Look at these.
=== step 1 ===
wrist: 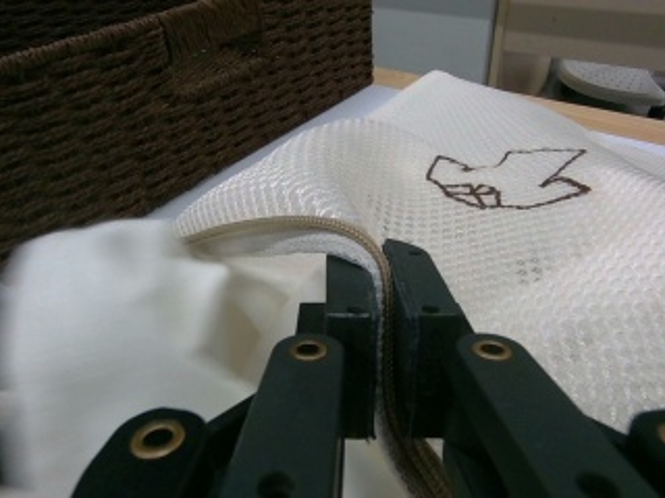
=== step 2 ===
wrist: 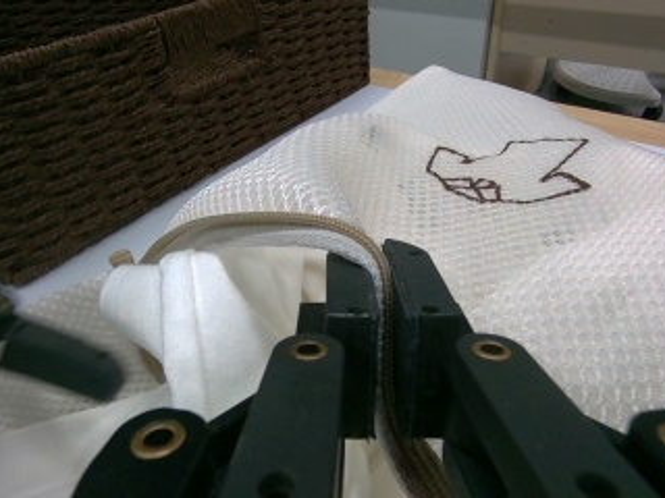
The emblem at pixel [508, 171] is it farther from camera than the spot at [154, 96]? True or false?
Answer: false
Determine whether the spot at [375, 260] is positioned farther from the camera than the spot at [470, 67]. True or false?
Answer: false
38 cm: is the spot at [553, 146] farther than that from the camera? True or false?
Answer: false
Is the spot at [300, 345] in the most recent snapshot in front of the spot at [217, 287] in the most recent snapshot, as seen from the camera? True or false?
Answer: true
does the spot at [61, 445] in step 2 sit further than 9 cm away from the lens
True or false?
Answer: true
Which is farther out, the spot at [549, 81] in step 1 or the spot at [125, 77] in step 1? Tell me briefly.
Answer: the spot at [549, 81] in step 1
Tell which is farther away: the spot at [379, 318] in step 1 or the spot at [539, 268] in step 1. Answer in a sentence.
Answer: The farther one is the spot at [539, 268] in step 1.
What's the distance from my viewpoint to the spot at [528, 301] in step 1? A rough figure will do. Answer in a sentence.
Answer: The spot at [528, 301] in step 1 sits about 18 cm away.
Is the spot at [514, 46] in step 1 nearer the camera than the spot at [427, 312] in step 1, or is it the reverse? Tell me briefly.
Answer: the spot at [427, 312] in step 1
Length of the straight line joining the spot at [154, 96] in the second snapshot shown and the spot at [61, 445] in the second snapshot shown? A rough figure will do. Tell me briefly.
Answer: Roughly 21 cm in a straight line.
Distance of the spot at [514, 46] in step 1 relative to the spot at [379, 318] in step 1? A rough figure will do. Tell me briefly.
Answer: Roughly 147 cm in a straight line.
